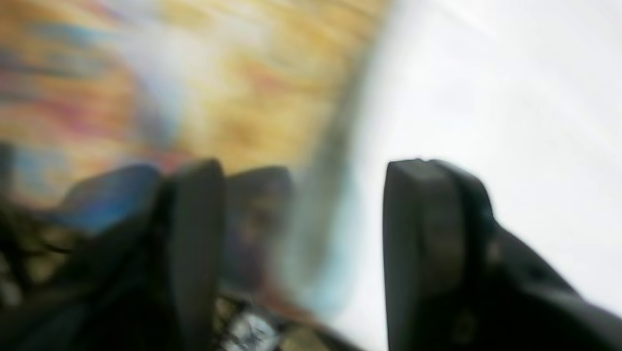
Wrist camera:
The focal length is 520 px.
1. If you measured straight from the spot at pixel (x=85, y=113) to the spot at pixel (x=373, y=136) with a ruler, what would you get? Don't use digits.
Eight centimetres
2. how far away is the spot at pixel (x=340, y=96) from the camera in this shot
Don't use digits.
Sixteen centimetres
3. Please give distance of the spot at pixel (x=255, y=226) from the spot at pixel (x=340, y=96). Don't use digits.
Five centimetres
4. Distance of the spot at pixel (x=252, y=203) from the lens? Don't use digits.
Sixteen centimetres
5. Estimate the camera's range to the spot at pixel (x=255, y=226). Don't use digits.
Sixteen centimetres
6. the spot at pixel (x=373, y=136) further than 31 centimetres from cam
No
